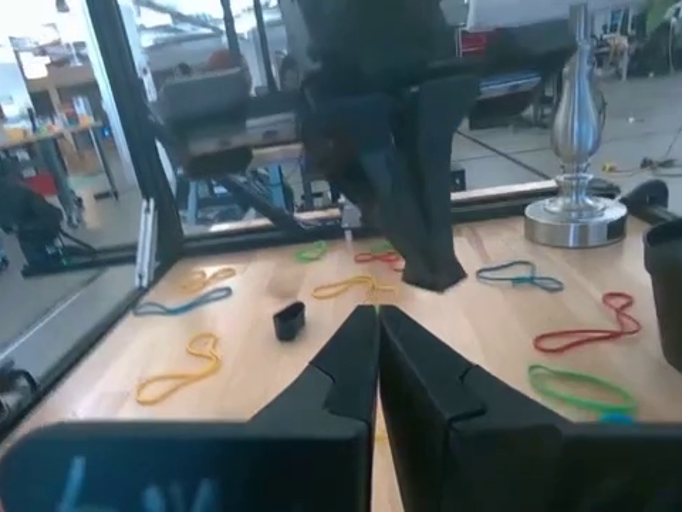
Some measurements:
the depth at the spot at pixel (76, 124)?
Its depth is about 428.1 cm.

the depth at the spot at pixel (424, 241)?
Its depth is about 18.7 cm.

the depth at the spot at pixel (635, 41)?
Its depth is about 456.4 cm.

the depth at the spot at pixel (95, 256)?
Its depth is about 81.0 cm.

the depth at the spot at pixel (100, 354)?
Its depth is about 51.1 cm.

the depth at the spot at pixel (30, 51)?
Its depth is about 392.3 cm.

